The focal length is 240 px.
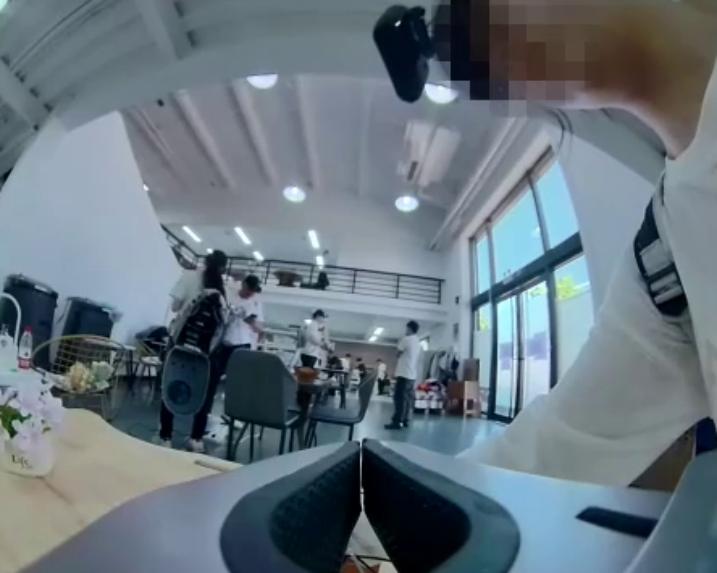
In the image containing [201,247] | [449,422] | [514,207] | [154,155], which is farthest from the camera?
[201,247]

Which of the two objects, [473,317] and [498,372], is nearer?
[498,372]

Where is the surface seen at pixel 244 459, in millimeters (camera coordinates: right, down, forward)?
(-830, 1232, 1386)

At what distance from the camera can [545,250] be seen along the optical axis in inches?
139.25

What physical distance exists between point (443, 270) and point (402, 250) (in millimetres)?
1233

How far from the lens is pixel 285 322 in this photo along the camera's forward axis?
6066 mm

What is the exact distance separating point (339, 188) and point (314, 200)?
839 millimetres

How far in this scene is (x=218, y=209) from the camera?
6950 mm

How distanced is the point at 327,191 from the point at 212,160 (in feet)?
11.36

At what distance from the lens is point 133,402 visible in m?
2.05

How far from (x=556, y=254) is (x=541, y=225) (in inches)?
26.68

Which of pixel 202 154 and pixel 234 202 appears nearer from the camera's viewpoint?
pixel 202 154

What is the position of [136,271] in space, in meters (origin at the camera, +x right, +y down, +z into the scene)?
(-3.602, -0.357, 3.160)

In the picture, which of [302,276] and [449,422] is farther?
[302,276]

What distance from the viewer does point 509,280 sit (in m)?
4.44

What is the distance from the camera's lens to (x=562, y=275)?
3191mm

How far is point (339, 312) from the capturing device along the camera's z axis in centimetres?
616.9

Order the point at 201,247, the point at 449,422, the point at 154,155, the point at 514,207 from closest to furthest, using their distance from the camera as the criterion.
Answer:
the point at 449,422 → the point at 514,207 → the point at 154,155 → the point at 201,247

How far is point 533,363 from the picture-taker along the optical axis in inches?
137.75

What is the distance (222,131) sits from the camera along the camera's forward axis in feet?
17.71

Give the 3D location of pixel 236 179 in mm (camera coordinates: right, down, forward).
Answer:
(-3782, -3456, 7032)

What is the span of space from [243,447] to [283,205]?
6684 mm

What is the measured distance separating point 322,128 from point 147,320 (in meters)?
5.34
